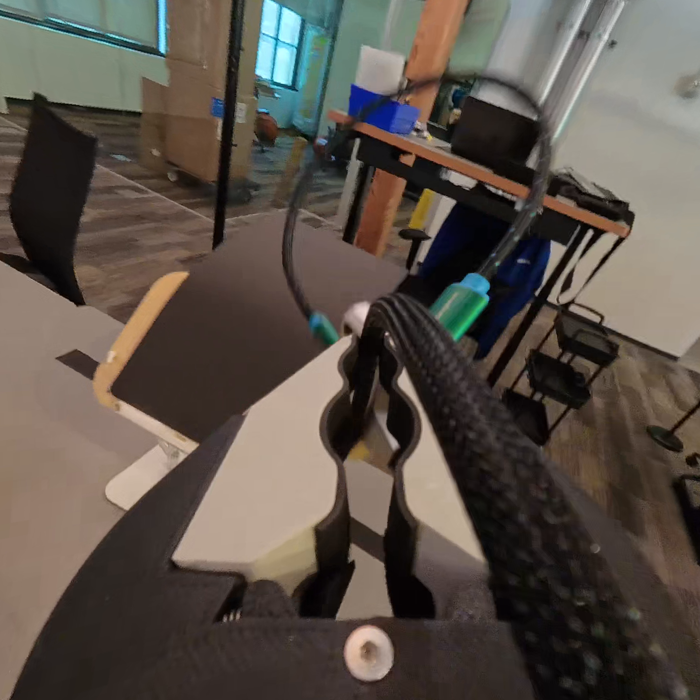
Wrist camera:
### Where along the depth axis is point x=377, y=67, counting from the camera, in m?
~1.558 m

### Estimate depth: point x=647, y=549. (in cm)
~176.2 cm

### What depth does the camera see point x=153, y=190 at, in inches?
~150.2 in

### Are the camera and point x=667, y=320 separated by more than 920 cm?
no

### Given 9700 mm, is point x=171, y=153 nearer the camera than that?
yes

